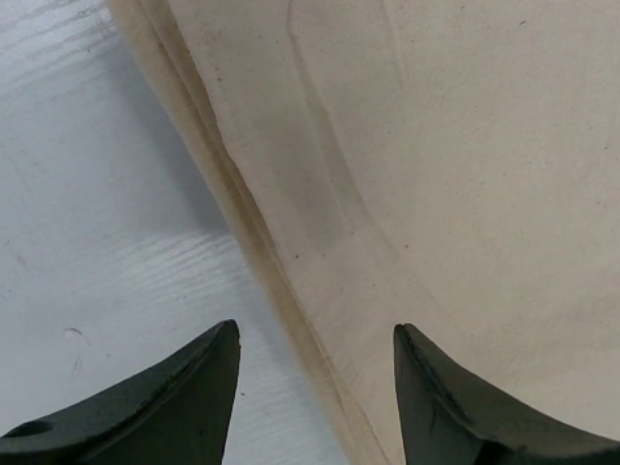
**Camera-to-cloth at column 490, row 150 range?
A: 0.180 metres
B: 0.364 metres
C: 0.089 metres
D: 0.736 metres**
A

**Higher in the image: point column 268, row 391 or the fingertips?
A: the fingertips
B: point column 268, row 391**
A

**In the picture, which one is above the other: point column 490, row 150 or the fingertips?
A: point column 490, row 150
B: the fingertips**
A

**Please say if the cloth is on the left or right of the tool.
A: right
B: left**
A

